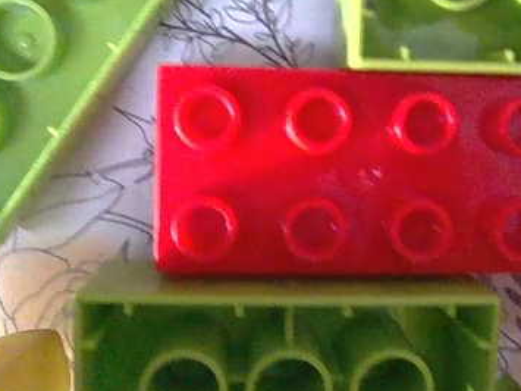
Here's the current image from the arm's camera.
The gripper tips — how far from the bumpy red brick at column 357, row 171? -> Around 3.3 centimetres, I'd say.
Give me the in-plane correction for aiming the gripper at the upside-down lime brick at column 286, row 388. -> Move 0.2 centimetres to the left and 0.4 centimetres down.
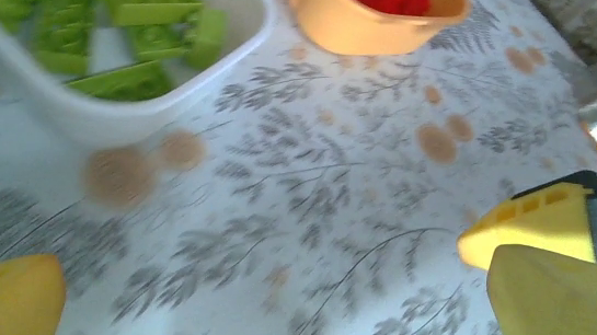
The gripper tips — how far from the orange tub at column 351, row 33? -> Around 27.5 centimetres, I'd say.
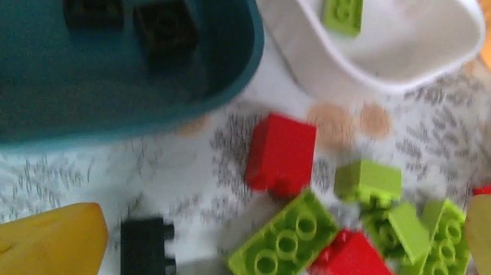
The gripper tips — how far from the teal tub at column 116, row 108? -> Around 15.5 centimetres, I'd say.
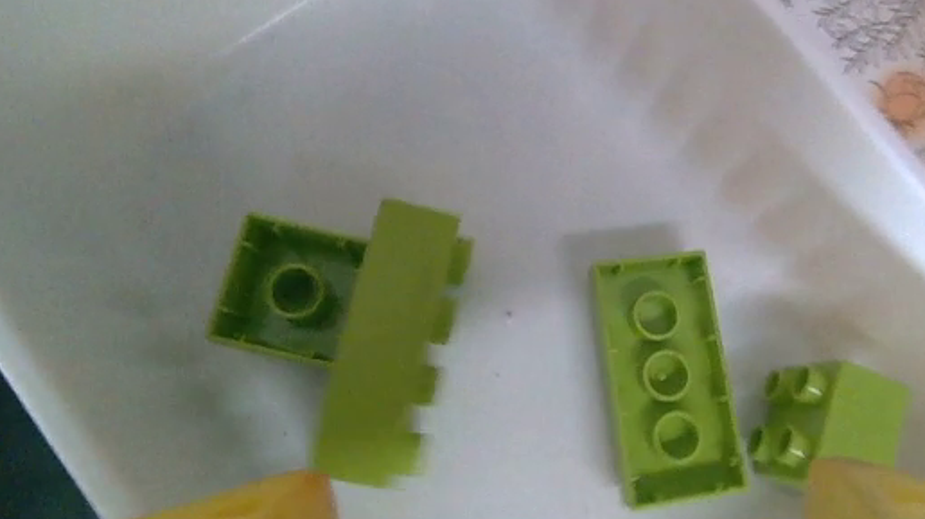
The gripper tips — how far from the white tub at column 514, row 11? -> Around 16.1 centimetres, I'd say.
